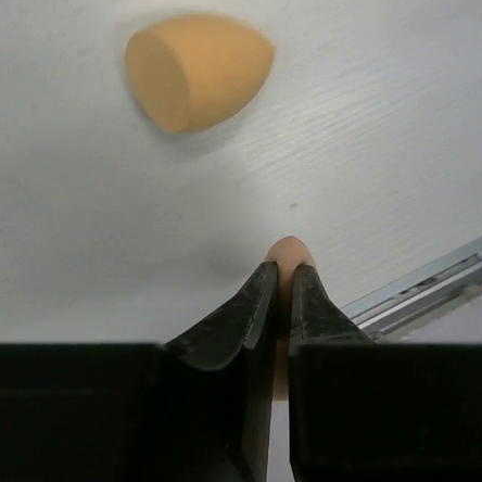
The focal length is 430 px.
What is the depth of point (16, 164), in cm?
17.1
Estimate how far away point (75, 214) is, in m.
0.184
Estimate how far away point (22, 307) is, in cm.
19.0
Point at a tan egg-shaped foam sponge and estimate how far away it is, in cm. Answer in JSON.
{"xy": [197, 66], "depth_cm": 14.4}
